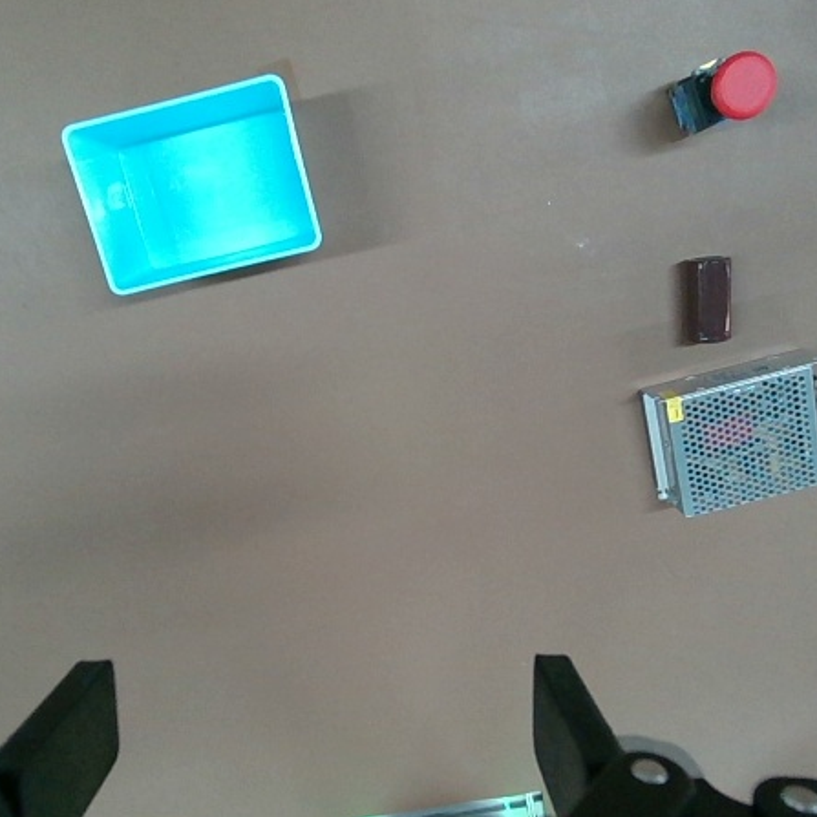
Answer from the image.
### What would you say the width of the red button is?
3.9 centimetres.

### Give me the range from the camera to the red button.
43.0 centimetres.

